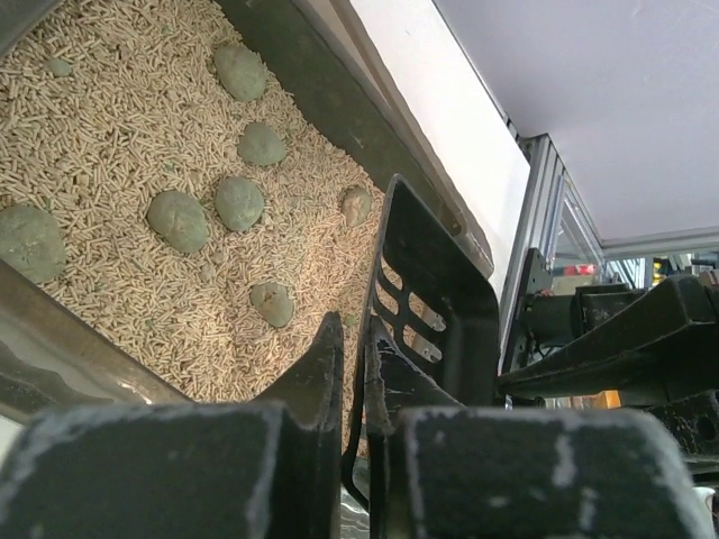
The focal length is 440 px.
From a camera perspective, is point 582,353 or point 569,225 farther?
point 569,225

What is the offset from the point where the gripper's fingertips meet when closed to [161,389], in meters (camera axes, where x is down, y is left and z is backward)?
(0.023, 0.068, -0.003)

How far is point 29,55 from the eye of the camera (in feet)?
0.627

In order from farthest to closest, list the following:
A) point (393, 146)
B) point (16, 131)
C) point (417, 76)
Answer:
point (417, 76) → point (393, 146) → point (16, 131)

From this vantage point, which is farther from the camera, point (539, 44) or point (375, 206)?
point (539, 44)

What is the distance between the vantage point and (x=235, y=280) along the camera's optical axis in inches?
10.62

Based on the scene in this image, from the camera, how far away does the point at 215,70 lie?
0.264m

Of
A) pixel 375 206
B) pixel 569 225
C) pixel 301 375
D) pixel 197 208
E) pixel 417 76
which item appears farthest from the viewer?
pixel 569 225

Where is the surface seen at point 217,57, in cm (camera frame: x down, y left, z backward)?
(-12.9, 8.8, -26.3)

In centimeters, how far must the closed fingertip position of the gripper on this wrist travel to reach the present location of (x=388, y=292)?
3.7

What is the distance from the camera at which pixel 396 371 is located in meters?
0.095

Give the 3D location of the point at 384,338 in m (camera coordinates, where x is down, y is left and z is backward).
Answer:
(0.018, -0.006, -0.118)

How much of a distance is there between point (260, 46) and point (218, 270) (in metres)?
0.151

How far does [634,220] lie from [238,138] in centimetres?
77.5

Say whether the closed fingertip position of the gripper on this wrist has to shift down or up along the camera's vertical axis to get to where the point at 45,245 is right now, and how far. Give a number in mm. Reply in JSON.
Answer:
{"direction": "up", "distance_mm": 29}

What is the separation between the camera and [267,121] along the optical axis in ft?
0.977

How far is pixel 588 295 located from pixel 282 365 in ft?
1.230

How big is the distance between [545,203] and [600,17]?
0.249 meters

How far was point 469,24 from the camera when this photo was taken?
0.587 m

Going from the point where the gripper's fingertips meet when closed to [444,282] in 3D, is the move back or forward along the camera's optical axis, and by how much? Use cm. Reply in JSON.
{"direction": "forward", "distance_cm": 5.8}

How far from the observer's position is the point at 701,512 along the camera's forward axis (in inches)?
1.16

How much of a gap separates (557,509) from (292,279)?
0.891 ft

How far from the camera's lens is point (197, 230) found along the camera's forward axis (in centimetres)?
25.0

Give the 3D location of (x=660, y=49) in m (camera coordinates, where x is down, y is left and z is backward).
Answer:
(-0.277, -0.373, -0.543)

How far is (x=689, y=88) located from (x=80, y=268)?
0.713m

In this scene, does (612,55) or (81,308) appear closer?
(81,308)

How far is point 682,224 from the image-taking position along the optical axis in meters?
0.766
